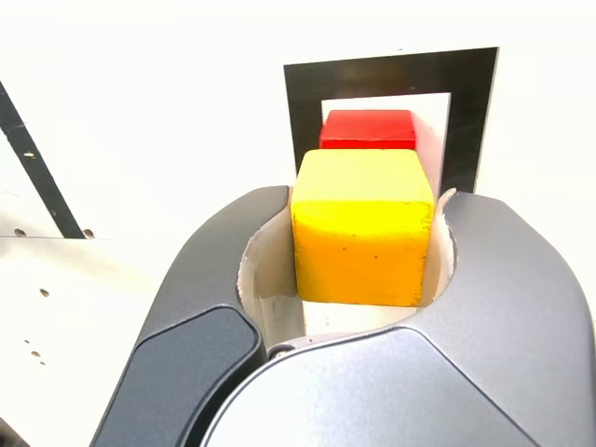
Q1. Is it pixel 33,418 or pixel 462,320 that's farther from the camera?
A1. Pixel 33,418

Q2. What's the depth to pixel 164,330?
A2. About 2.8 inches

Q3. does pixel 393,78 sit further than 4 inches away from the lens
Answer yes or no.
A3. Yes

